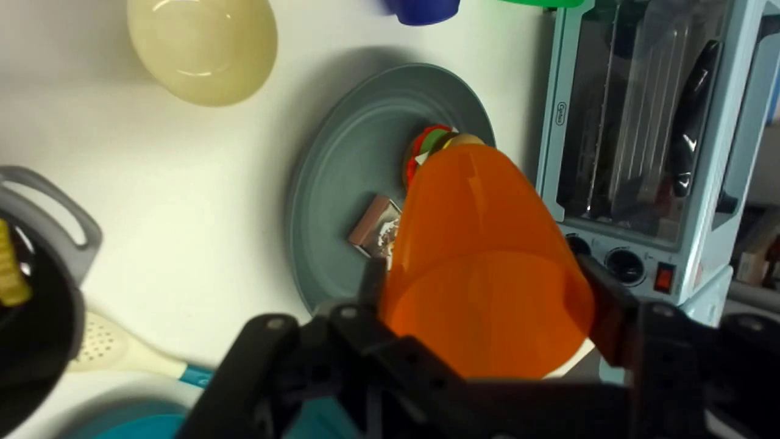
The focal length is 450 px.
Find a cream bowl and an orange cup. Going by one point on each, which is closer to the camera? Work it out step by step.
Cream bowl: pixel (204, 49), depth ≈ 26.2 cm
Orange cup: pixel (476, 214), depth ≈ 16.0 cm
Compare the depths: 16.0 < 26.2
Answer: orange cup
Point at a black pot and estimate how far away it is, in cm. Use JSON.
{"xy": [37, 342], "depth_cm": 20.6}
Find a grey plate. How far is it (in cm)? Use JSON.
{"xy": [328, 183], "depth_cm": 35.6}
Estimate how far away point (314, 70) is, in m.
0.333
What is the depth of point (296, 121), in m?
0.332
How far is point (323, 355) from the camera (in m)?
0.114
